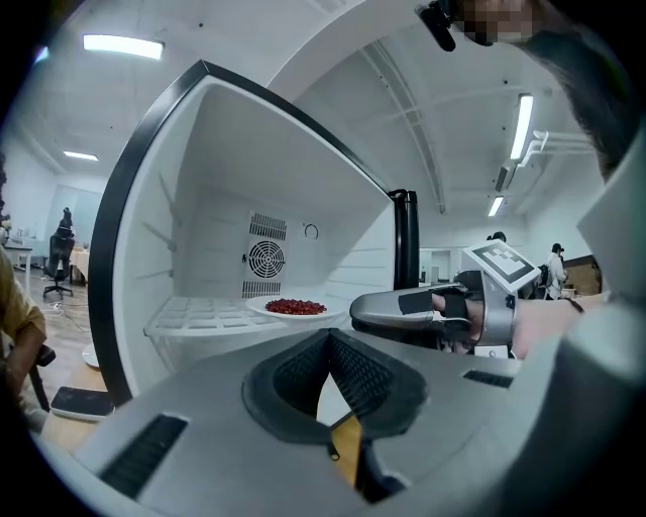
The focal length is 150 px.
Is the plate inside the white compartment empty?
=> No, the plate holds a pile of small red items.
What is the depth value of the surface at column 259, row 338?
=> 13.8 centimetres
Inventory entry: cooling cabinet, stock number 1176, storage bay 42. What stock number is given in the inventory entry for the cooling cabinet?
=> The stock number given is 1176.
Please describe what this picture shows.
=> A wide-angle view past a dark gripper shows a white-lined, refrigerator-like compartment holding a white plate of small red items, with a person's hand in a grey device beside it and a bright indoor workspace with people in the background.
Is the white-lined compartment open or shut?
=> The compartment is open.
